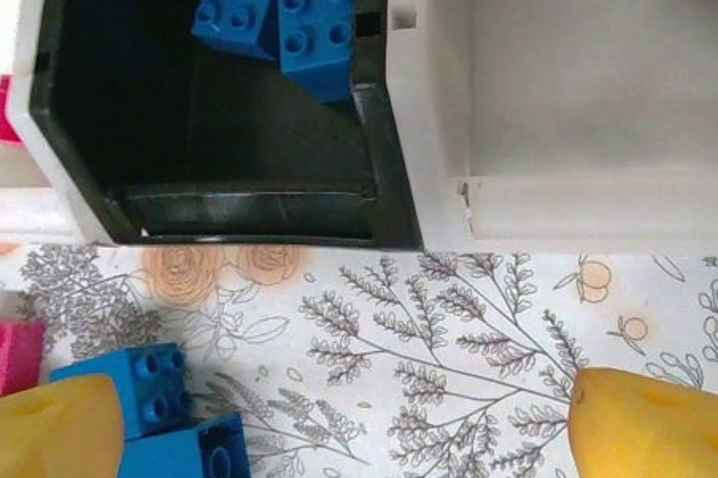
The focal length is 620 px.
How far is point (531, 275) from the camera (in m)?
0.212
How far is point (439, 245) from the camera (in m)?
0.192
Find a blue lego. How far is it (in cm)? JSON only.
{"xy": [313, 10], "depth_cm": 21.2}
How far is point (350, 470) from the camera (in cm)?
22.2
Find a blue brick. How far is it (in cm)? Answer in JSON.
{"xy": [154, 399], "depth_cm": 22.6}
